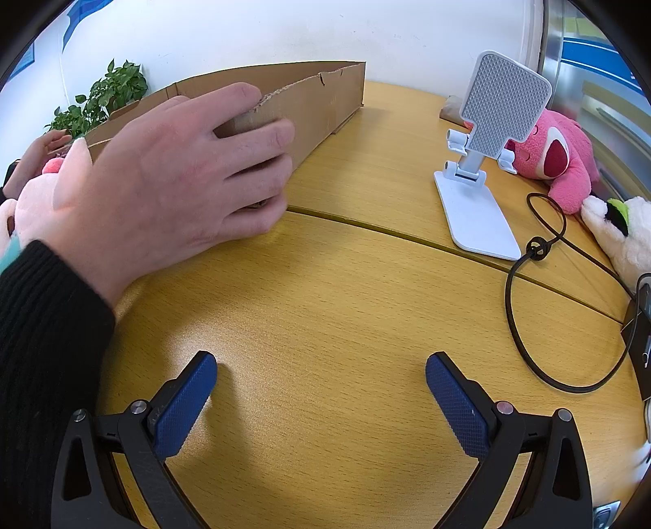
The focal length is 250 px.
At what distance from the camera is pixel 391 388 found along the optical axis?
0.108m

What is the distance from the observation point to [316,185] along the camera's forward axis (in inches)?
7.95

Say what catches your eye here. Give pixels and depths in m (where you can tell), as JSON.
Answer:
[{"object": "pale pink plush", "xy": [44, 191]}, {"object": "white phone stand", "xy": [480, 178], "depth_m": 0.194}, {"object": "white plush", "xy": [622, 236]}, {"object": "potted plant", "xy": [105, 97]}, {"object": "black cable", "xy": [529, 285]}, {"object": "shallow brown cardboard box", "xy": [325, 106], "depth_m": 0.219}]

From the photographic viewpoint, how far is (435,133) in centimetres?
30.8

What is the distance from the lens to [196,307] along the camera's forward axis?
0.134 m

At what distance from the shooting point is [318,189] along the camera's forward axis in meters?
0.198

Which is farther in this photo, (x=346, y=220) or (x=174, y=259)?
(x=346, y=220)

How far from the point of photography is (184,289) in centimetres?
14.1

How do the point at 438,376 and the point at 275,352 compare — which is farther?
the point at 275,352

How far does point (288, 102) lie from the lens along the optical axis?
0.496 ft

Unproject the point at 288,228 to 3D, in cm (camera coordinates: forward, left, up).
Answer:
(17.1, 2.4, 3.7)

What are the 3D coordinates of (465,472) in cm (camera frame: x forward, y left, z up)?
(7.8, -6.9, -9.2)

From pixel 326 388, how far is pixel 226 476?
0.216 feet

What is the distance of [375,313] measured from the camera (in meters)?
0.132

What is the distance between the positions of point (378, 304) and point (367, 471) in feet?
0.286

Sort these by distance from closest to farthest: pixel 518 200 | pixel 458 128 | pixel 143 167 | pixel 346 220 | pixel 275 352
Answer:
1. pixel 143 167
2. pixel 275 352
3. pixel 346 220
4. pixel 518 200
5. pixel 458 128

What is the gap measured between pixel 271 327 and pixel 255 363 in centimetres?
2.1

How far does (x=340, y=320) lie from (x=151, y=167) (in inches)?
4.73
